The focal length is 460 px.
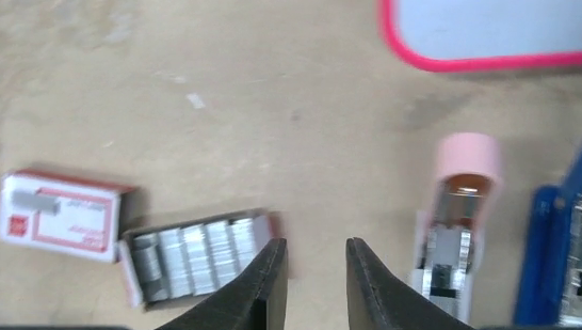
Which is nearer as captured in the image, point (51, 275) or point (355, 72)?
point (355, 72)

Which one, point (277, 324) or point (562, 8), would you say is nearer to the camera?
point (277, 324)

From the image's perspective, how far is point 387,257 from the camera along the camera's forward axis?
0.722 ft

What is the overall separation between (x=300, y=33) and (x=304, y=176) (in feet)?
0.227

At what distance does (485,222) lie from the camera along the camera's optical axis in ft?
0.686

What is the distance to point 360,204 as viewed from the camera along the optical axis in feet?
0.732

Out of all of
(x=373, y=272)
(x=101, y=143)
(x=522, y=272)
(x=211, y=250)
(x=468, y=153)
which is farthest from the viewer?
(x=101, y=143)

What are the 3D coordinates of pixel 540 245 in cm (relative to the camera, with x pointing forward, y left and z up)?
(19.6, -11.1, -3.5)

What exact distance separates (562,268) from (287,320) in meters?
0.130

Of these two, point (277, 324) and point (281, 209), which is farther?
point (281, 209)

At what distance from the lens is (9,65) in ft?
0.880

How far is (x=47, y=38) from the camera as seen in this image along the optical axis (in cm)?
26.3

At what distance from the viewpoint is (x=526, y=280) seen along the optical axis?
20.0 centimetres

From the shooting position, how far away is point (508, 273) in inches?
8.14

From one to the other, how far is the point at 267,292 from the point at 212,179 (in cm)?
15.0

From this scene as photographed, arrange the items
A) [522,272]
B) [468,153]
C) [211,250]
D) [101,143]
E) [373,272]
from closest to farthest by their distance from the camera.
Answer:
[373,272], [468,153], [522,272], [211,250], [101,143]

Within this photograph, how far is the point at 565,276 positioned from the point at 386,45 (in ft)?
0.420

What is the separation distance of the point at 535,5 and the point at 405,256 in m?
0.120

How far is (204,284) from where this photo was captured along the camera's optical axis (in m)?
0.233

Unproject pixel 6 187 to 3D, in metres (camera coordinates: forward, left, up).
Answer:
(0.250, 0.148, -0.012)

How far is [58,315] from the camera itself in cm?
26.2

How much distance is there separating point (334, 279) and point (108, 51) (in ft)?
0.548

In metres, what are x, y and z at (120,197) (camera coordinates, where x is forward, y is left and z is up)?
(0.245, 0.088, -0.017)
